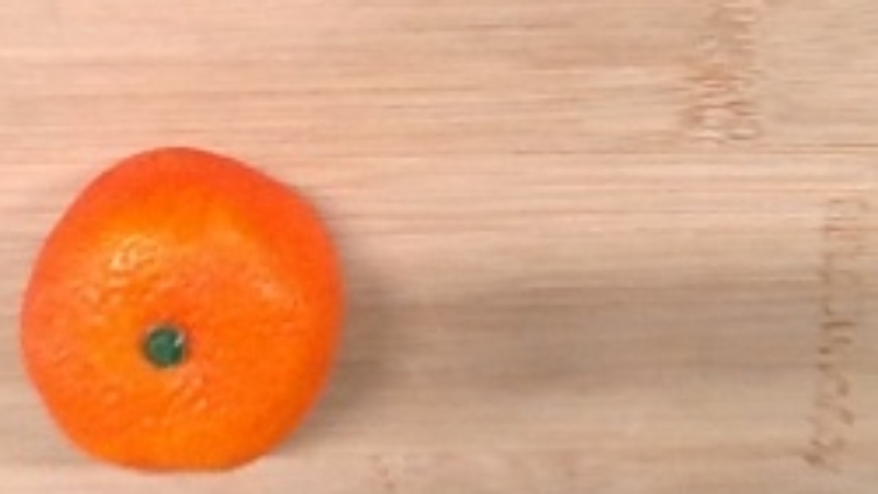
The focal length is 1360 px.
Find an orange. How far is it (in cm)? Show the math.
Location: (183, 292)
Edge pixels: (22, 308), (341, 308)
Size in pixels = 341 − 22 = 319 px
True size ≈ 6.6 cm
Distance from the camera = focal length × true size ÷ size in pixels = 1360 × 6.6 ÷ 319 = 28.1 cm
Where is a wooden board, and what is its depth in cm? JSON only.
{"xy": [613, 96], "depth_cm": 31.5}
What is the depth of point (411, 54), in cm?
31.3
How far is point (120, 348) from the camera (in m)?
0.274
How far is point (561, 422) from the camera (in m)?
0.334
